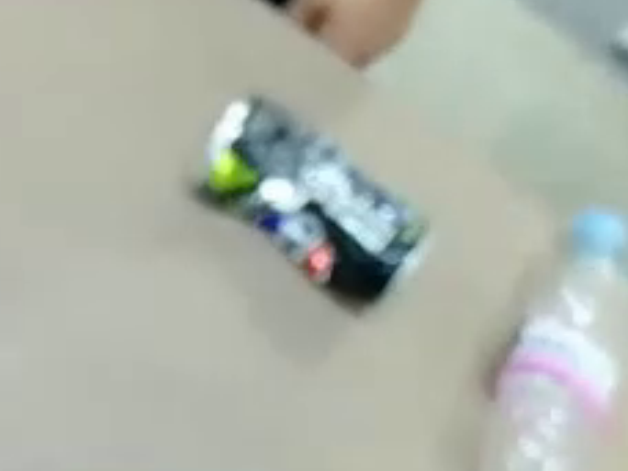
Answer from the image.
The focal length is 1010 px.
how big is the dark can located at column 315, row 199 lengthwise
a. 0.110 m
b. 0.197 m
c. 0.062 m
d. 0.353 m
a.
I'd like to know the width of the dark can located at column 315, row 199.
a. 0.244 m
b. 0.055 m
c. 0.116 m
b.
Give the depth of the dark can located at column 315, row 199 relative to the camera.
a. 0.232 m
b. 0.465 m
c. 0.930 m
b.
